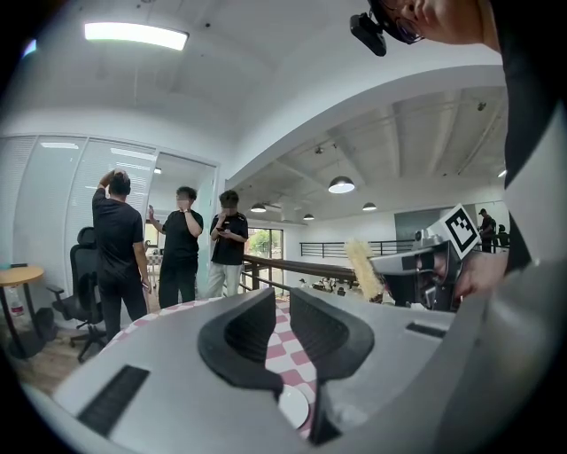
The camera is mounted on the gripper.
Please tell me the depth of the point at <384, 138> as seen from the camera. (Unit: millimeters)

approx. 2415 mm

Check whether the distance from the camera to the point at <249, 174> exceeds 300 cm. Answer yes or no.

no

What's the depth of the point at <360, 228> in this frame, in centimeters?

approx. 510 cm

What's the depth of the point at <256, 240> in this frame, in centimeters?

approx. 599 cm

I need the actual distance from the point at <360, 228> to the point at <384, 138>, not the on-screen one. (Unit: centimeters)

approx. 360 cm

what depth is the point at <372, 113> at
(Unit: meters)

approx. 1.87 m

